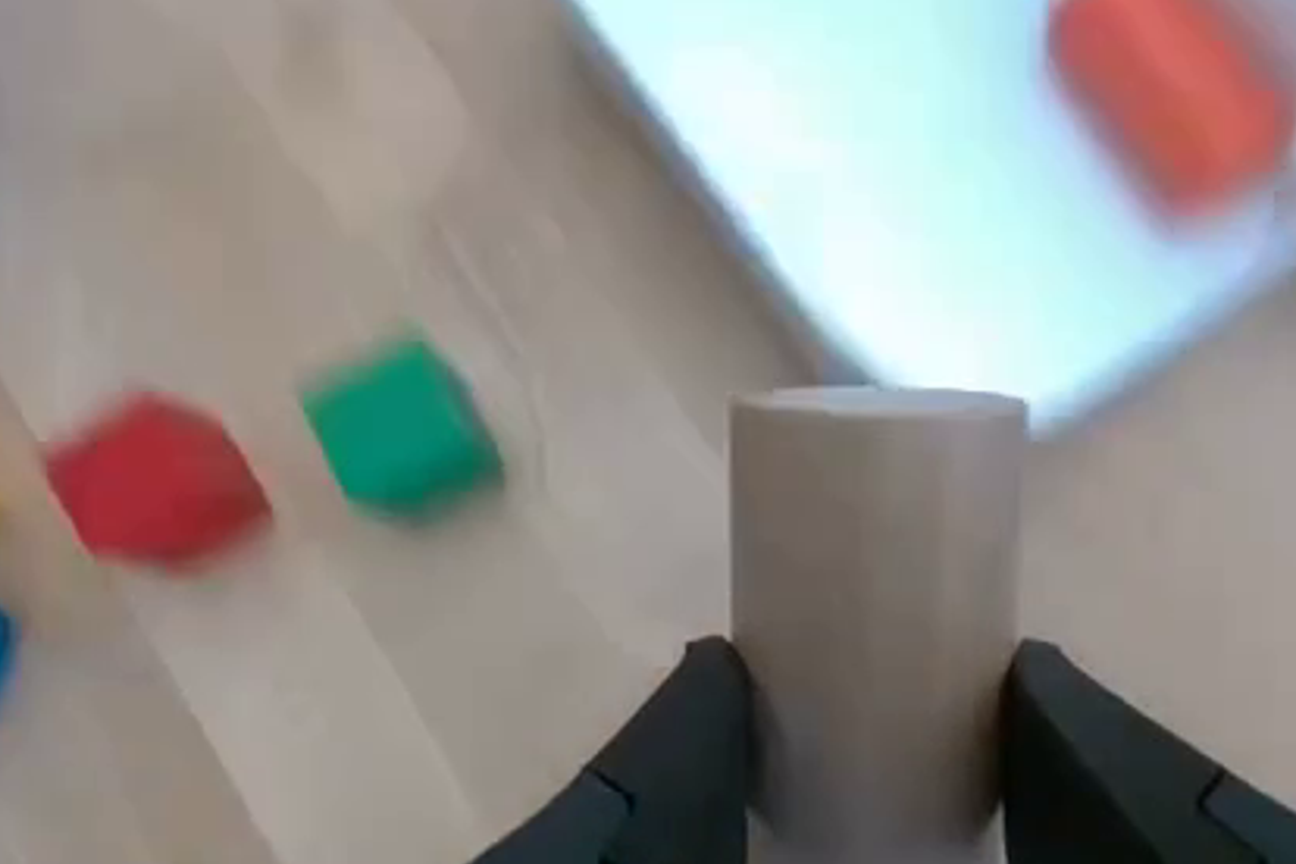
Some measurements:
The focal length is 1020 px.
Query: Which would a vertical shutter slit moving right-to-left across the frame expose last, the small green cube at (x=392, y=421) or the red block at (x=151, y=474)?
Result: the red block
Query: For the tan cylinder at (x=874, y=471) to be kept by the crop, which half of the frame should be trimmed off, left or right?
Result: left
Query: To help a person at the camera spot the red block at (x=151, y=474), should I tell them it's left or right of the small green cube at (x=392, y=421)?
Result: left
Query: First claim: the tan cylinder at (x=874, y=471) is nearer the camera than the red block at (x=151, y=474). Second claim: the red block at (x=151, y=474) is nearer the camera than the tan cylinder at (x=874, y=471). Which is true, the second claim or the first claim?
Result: the first claim
